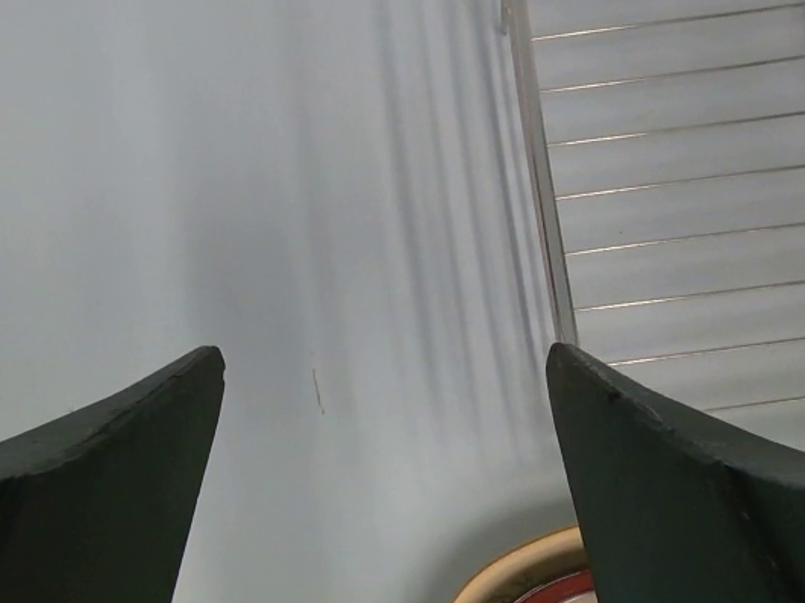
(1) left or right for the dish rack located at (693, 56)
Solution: For the dish rack located at (693, 56), it's right.
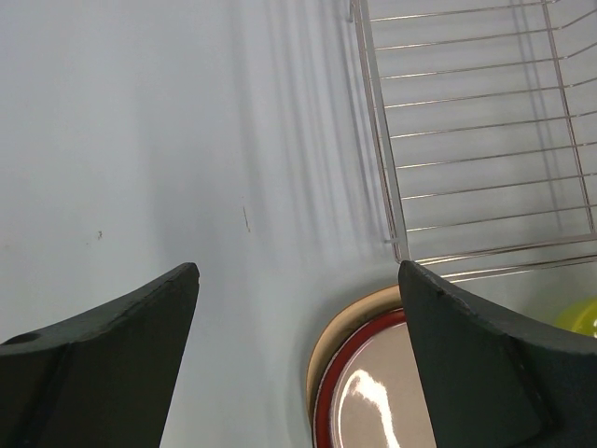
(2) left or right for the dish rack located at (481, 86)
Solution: For the dish rack located at (481, 86), it's right.
